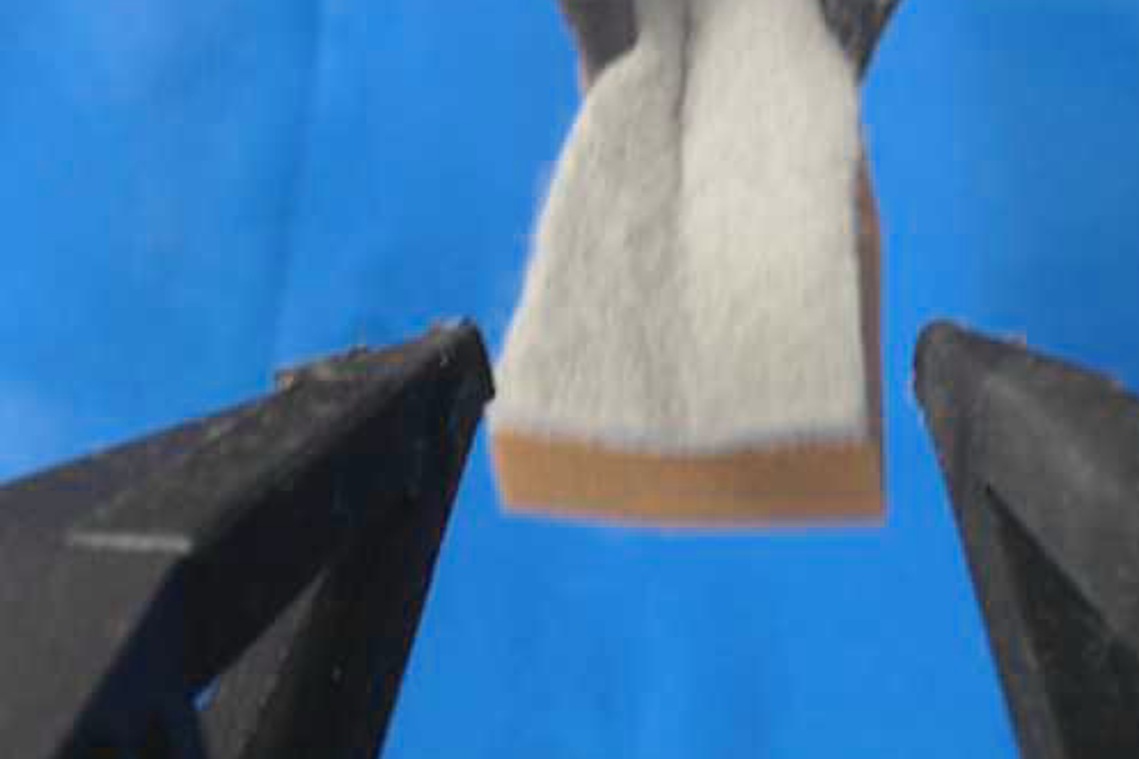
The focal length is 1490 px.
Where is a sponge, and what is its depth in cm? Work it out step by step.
Location: (700, 296)
Edge pixels: (537, 223), (862, 212)
Size in the image = sqrt((862 - 537)**2 + (223 - 212)**2) = 325 px
Real size ~ 5.0 cm
Depth = focal length * real size / size in the image = 1490 * 5.0 / 325 = 22.9 cm
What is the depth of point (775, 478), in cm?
21.9
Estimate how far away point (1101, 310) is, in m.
0.41
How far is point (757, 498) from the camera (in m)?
0.22
